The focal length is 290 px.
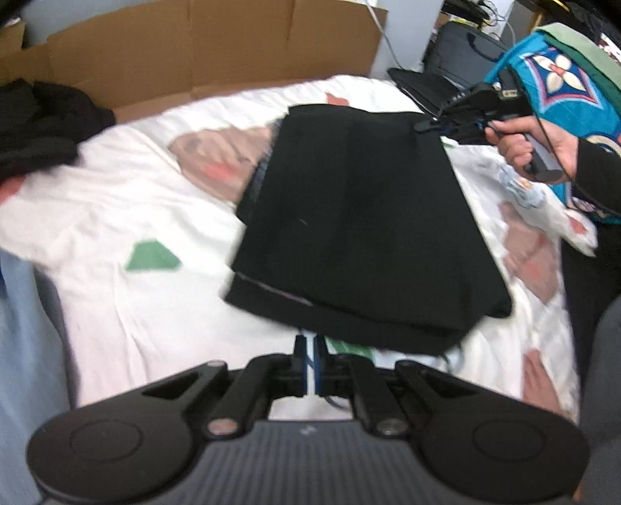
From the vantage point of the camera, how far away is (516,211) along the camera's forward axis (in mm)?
387

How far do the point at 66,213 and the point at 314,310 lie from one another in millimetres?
296

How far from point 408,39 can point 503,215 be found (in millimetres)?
560

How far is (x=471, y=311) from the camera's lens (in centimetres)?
23.8

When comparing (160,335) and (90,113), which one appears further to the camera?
(90,113)

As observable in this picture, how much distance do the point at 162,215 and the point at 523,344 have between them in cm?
41.4

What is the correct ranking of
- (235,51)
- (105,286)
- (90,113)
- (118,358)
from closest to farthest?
(118,358)
(105,286)
(90,113)
(235,51)

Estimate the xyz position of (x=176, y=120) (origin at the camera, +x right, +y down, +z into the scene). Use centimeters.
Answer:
(-20.1, -23.6, 36.3)

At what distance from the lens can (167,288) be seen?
226 mm

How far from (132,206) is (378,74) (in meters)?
0.688

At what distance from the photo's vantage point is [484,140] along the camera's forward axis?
348 millimetres

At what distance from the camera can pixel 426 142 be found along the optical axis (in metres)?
0.384

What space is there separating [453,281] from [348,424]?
244mm

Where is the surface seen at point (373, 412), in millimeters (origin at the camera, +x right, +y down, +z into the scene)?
(16, 34, 64)

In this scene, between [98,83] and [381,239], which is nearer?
[381,239]

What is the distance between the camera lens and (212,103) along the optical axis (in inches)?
15.50

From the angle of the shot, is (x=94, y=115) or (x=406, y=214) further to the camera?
(x=94, y=115)

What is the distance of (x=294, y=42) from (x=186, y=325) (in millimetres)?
605

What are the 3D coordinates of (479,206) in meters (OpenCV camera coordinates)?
(0.260, -0.103, 0.369)

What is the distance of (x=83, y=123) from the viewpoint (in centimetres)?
33.0

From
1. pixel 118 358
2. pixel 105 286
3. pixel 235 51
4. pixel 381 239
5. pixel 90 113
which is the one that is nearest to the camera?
pixel 118 358

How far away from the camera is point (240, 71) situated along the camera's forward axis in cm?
48.9

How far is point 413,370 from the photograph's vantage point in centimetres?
8.8
